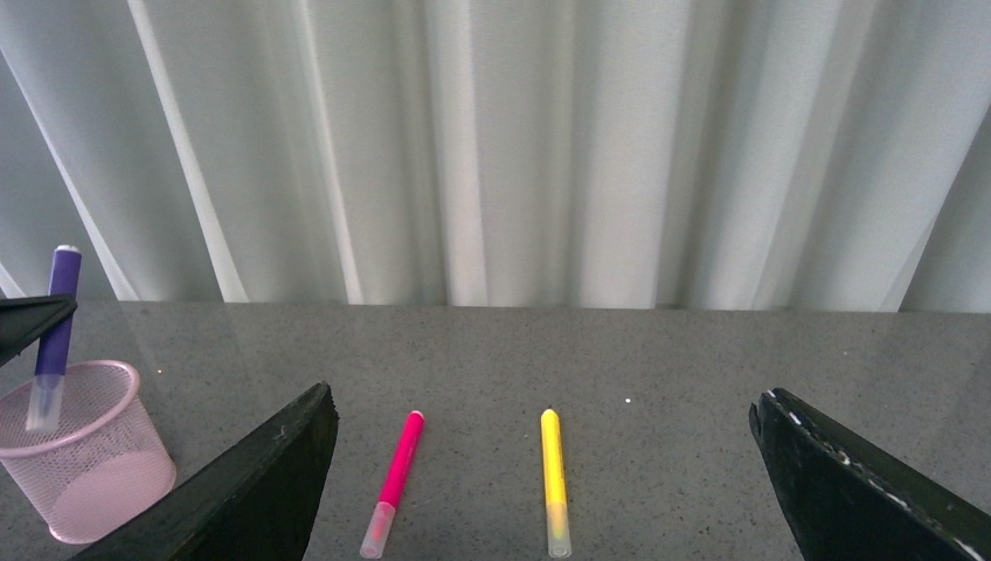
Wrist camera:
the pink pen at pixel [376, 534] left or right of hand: left
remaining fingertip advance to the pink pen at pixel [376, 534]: 14.7 centimeters
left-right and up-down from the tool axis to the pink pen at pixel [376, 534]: left by 9.4 centimeters and down by 26.4 centimeters
